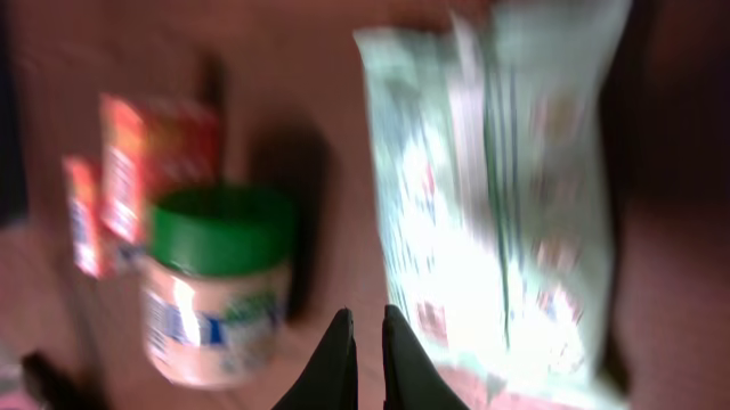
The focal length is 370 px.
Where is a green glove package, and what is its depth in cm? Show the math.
Location: (483, 92)
Endpoints: (378, 204), (606, 204)
Apparent span = 606 - 378 = 228 px
Physical span ≈ 7.2 cm
Depth = focal length × physical span / apparent span = 370 × 7.2 / 228 = 11.7 cm
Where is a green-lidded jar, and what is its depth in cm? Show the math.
Location: (224, 226)
Endpoints: (145, 278), (287, 293)
Apparent span = √((287 - 145)² + (293 - 278)²) = 143 px
Physical span ≈ 6.2 cm
Depth = focal length × physical span / apparent span = 370 × 6.2 / 143 = 16.0 cm
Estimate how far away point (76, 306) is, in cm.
41.4
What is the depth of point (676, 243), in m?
0.110
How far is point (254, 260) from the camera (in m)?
0.157
